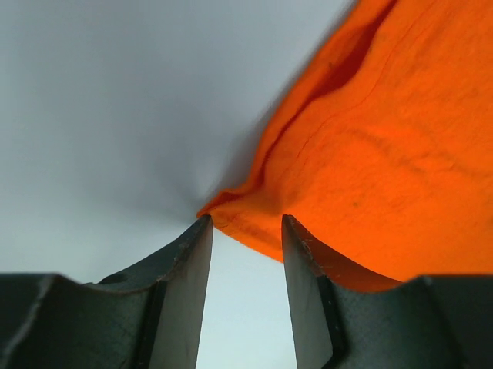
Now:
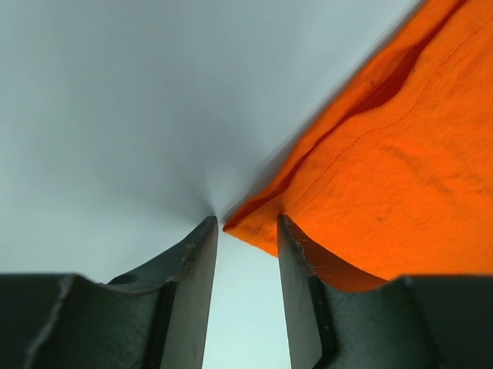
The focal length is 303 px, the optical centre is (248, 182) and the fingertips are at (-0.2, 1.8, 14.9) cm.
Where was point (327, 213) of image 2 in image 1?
[301, 201]
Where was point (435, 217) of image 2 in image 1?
[410, 198]
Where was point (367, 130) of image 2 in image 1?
[331, 113]
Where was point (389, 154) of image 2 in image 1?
[356, 137]
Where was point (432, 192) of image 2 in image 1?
[404, 173]
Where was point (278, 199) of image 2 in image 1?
[253, 190]
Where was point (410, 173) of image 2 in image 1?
[380, 155]
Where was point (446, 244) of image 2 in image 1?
[423, 224]
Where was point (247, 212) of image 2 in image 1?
[221, 202]
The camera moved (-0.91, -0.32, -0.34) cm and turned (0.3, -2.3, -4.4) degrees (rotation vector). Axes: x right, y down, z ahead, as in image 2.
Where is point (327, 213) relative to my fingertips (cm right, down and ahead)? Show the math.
In image 1: (301, 201)
Lens distortion: small
With the camera's turn undone = (301, 201) rotated by (-0.3, 2.3, 4.4) degrees = (312, 207)
Disparity in x = 312 - 327 = -15 px
Pixels from centre = 312 - 248 = 64 px
Depth = (focal length × move right - pixels from centre × move ahead) / disparity = (303 × (-0.91) - 64 × (-0.34)) / (-15) = (-275.73 - (-21.76)) / (-15) = -253.97 / (-15) = 16.9 cm
Right of the camera = (x - centre x) × depth / focal length = (327 - 248) × 16.9 / 303 = 4.4 cm
Down from the camera = (y - centre y) × depth / focal length = (213 - 182) × 16.9 / 303 = 1.7 cm
From the fingertips = (right, down, depth) - fingertips = (4.4, 1.7, 16.9) - (-0.2, 1.8, 14.9) = (4.6, -0.1, 2.0) cm
Between the fingers? maybe
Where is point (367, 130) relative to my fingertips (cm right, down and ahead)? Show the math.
In image 1: (331, 113)
Lens distortion: small
With the camera's turn undone = (331, 113) rotated by (-0.3, 2.3, 4.4) degrees = (349, 121)
Disparity in x = 349 - 367 = -18 px
Pixels from centre = 349 - 248 = 101 px
Depth = (focal length × move right - pixels from centre × move ahead) / disparity = (303 × (-0.91) - 101 × (-0.34)) / (-18) = (-275.73 - (-34.34)) / (-18) = -241.39 / (-18) = 13.4 cm
Right of the camera = (x - centre x) × depth / focal length = (367 - 248) × 13.4 / 303 = 5.3 cm
Down from the camera = (y - centre y) × depth / focal length = (130 - 182) × 13.4 / 303 = -2.3 cm
From the fingertips = (right, down, depth) - fingertips = (5.3, -2.3, 13.4) - (-0.2, 1.8, 14.9) = (5.5, -4.1, -1.5) cm
Between the fingers? no
